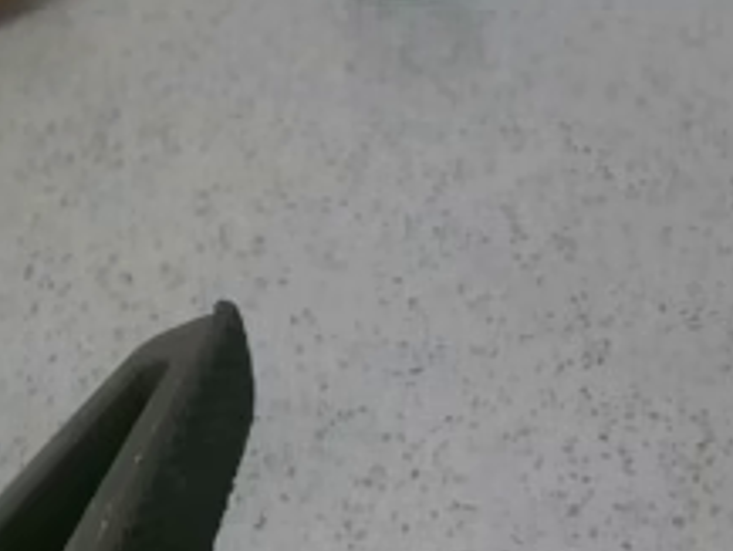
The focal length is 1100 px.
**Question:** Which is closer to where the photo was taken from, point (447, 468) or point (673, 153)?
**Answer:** Point (447, 468)

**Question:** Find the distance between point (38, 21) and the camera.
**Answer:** Roughly 58.2 cm

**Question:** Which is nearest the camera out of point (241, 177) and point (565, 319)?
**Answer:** Point (565, 319)

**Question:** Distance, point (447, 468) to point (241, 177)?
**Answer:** Roughly 17.8 cm

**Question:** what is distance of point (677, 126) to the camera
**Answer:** Roughly 46.4 cm

